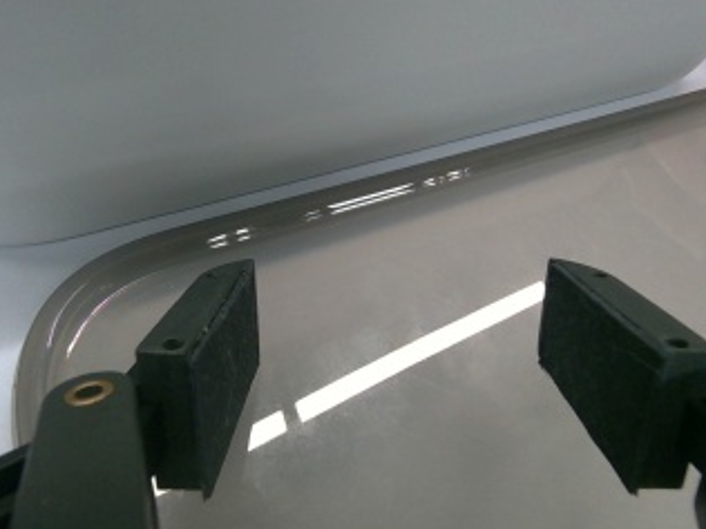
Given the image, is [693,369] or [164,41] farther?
[164,41]

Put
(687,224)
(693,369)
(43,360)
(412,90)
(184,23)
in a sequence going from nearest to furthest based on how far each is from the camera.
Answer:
(693,369) < (184,23) < (43,360) < (412,90) < (687,224)

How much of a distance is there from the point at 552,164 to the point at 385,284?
84mm

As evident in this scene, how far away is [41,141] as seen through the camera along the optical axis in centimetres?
9.9

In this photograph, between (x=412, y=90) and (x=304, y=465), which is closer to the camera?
(x=304, y=465)

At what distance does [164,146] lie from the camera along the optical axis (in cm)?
11.3

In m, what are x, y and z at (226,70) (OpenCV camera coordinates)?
(-0.027, -0.041, 0.103)

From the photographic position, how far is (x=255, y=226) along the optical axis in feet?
0.460

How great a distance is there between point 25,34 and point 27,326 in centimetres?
6.9

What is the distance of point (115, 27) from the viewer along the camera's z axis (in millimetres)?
85

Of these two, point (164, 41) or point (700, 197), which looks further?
point (700, 197)

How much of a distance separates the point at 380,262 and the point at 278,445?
0.057 meters

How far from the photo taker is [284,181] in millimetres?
146

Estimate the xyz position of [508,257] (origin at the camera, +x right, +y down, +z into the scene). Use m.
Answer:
(0.047, -0.002, 0.147)

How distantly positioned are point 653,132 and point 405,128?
0.112 metres

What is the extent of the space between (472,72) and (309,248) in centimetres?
6.9

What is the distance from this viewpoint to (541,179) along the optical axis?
16.7 centimetres

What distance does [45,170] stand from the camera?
0.105 m

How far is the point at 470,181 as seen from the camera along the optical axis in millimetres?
162

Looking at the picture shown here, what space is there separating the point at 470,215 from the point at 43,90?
0.380 ft

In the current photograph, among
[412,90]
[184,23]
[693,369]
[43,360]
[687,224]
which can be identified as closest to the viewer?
[693,369]

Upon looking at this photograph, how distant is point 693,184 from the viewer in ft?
0.580

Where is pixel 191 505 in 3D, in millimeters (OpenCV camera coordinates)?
(-33, 50, 99)
